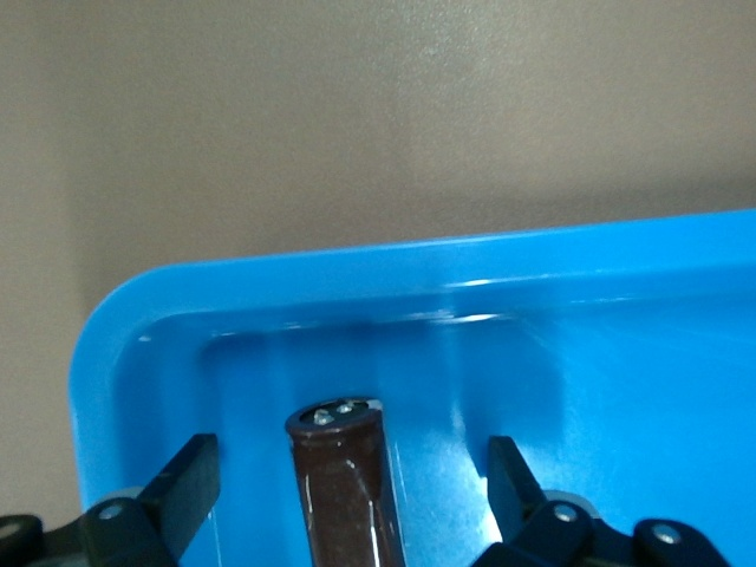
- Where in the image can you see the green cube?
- I can't tell, because I don't see any green cube.
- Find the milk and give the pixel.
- The camera can't see the milk from here.
